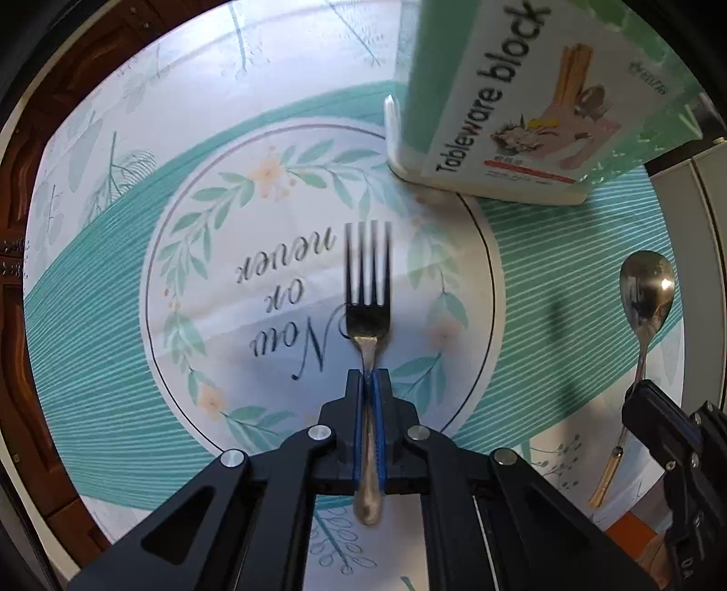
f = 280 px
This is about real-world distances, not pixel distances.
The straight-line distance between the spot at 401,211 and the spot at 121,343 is 20.3 centimetres.
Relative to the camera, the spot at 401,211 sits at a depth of 13.9 centimetres.
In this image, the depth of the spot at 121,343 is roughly 14.0 centimetres.
